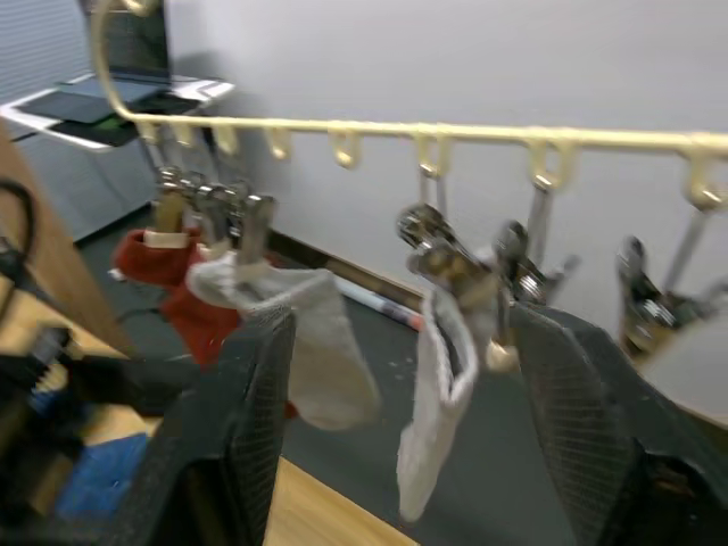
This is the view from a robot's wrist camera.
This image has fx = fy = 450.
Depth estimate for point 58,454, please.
I'd estimate 16.6 cm.
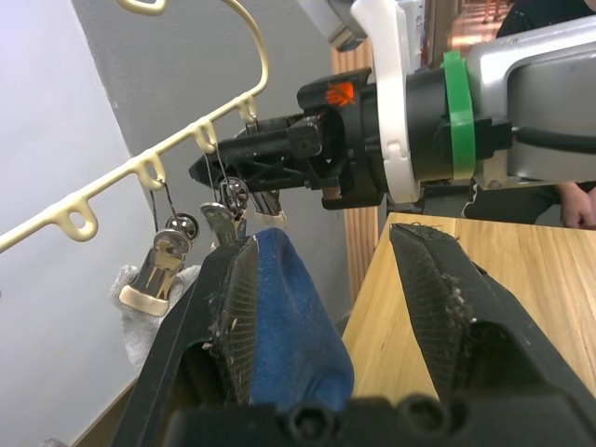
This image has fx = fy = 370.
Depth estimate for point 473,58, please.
I'd estimate 13.8 cm.
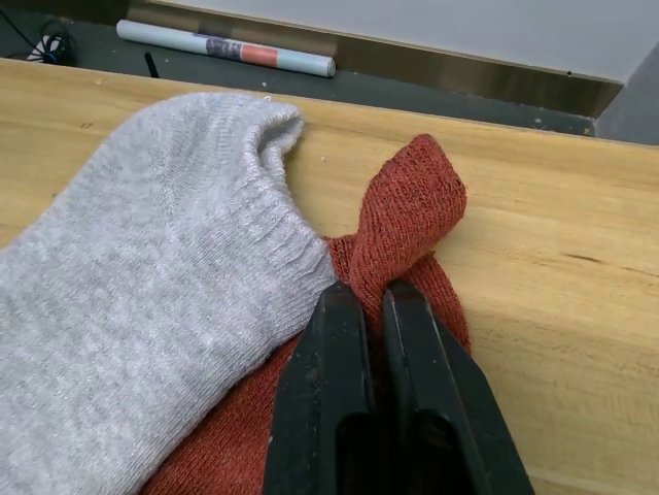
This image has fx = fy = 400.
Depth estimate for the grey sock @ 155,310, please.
I'd estimate 10.0 cm.
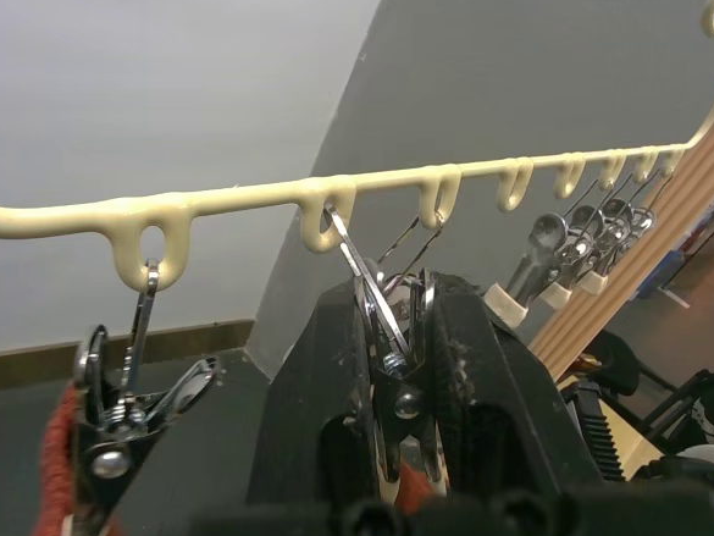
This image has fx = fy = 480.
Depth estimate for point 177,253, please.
I'd estimate 10.0 cm.
